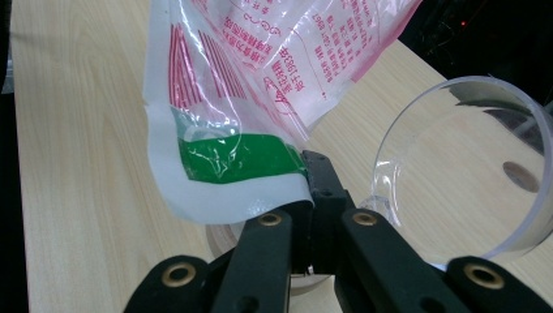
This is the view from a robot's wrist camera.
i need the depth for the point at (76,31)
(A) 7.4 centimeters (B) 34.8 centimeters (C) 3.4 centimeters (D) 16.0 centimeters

B

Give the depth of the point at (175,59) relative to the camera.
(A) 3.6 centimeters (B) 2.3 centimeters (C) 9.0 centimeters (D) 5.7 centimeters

C

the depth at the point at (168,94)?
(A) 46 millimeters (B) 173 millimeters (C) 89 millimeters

C

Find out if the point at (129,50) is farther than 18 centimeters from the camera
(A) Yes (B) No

A

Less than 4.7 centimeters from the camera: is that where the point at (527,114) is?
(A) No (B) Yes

A

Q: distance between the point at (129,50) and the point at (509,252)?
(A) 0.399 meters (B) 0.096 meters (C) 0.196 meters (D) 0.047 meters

A

